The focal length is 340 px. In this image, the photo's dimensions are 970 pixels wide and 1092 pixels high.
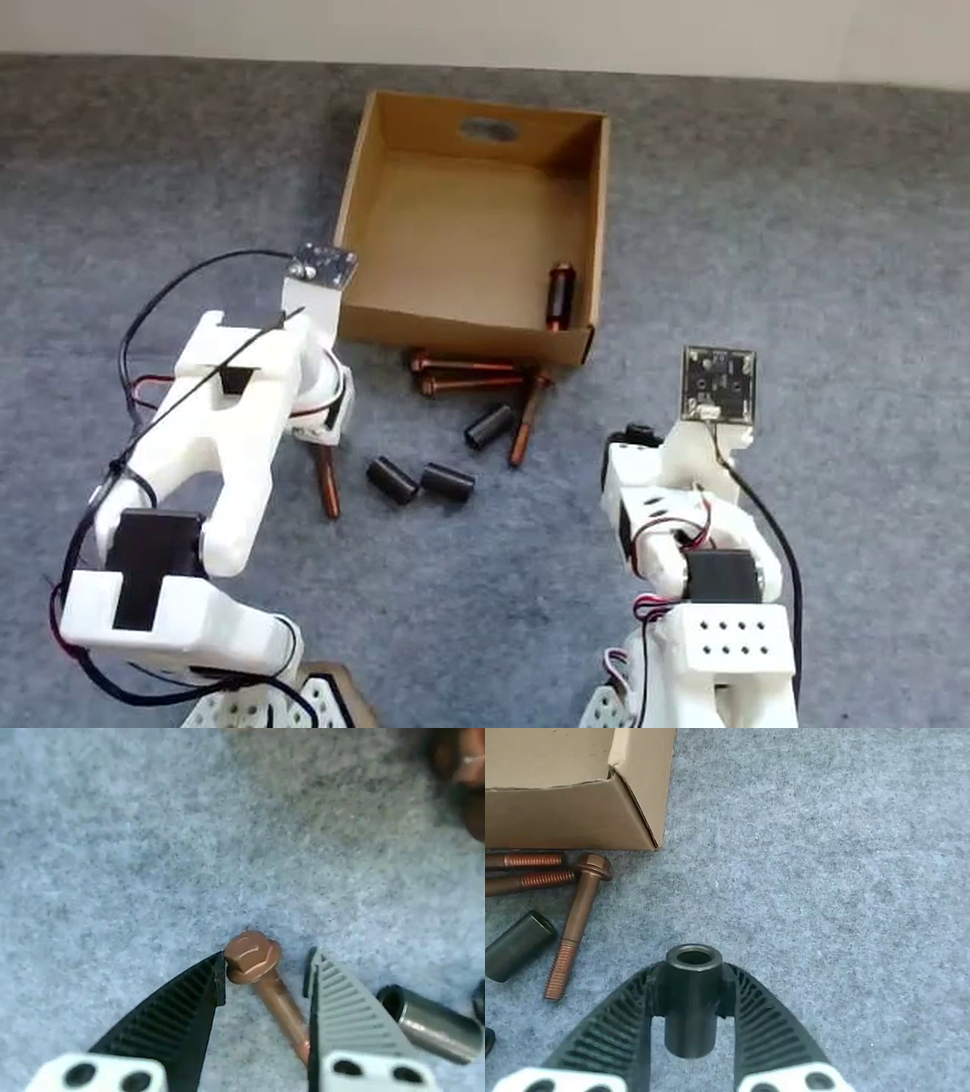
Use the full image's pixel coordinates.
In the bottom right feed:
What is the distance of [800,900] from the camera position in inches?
6.86

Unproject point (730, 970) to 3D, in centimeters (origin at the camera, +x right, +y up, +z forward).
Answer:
(0.3, -2.3, 12.0)

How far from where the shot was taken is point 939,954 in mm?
163

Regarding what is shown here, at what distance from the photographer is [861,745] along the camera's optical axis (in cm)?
20.1

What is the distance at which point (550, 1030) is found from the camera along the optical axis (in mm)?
161

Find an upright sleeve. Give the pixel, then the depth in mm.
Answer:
(690,1004), 111 mm

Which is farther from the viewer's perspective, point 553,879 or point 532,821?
point 553,879

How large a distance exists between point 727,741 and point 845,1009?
162 mm

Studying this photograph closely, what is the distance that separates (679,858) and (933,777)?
14.8 cm

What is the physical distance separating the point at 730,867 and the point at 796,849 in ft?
0.120

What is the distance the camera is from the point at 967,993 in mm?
156

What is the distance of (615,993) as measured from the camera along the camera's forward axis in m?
0.104

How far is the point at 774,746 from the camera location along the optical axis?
20.3 cm

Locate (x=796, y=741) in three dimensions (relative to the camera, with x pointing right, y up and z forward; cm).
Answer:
(4.4, 9.6, 20.3)

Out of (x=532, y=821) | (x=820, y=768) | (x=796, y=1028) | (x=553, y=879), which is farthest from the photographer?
(x=820, y=768)

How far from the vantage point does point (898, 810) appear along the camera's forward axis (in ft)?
0.611

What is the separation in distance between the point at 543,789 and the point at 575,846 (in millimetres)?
55

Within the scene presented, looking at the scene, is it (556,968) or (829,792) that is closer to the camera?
(556,968)
